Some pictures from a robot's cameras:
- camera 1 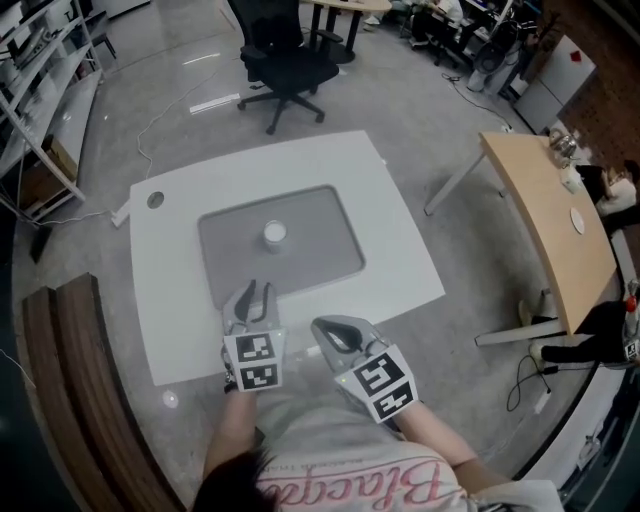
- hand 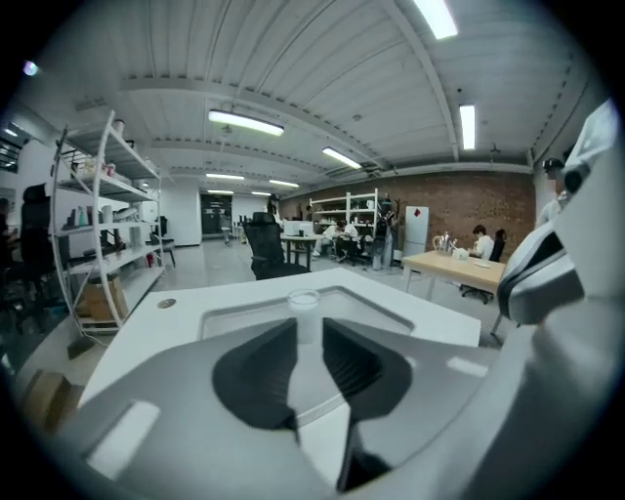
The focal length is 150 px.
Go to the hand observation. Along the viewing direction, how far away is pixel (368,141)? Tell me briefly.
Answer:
Estimated at 2.46m.
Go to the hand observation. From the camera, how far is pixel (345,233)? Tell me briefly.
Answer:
Maybe 3.20m.
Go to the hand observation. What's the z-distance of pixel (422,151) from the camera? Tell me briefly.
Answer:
Approximately 2.38m.
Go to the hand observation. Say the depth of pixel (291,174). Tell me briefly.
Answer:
Depth: 4.80m.
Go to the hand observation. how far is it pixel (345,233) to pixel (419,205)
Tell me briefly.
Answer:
Estimated: 1.98m.
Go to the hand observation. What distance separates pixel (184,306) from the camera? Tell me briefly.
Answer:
Looks like 0.28m.
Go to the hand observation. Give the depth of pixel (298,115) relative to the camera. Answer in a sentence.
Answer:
I'd say 1.71m.
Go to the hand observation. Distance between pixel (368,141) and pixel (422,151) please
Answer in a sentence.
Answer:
I get 1.23m.
